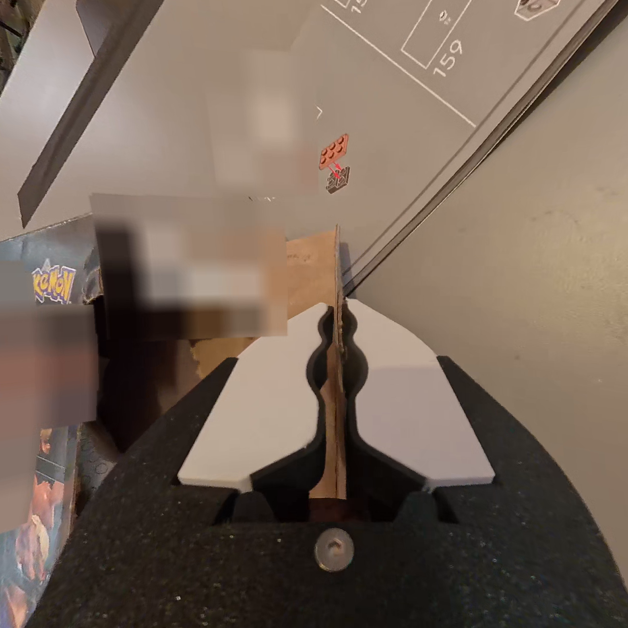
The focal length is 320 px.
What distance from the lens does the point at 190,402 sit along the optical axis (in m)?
0.082

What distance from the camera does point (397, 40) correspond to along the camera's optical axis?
150 millimetres

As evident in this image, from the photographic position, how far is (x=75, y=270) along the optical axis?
15.6cm

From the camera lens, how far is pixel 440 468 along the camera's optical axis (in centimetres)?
6.2

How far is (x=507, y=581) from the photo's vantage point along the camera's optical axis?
0.139 ft

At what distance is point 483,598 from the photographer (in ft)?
0.134

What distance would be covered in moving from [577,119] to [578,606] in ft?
0.495

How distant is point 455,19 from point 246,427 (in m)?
0.172

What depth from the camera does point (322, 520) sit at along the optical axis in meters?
0.149

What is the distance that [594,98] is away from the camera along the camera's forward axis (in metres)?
0.116

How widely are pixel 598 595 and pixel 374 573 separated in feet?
0.110

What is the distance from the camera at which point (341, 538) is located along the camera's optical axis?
50 millimetres

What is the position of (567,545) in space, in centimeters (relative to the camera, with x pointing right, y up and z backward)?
(4.2, -3.9, -4.8)

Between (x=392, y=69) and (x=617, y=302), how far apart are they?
137 millimetres

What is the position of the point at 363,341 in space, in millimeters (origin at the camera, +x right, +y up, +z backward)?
(16, -9, -101)

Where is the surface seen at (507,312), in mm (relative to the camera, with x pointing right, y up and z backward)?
(78, 0, -125)
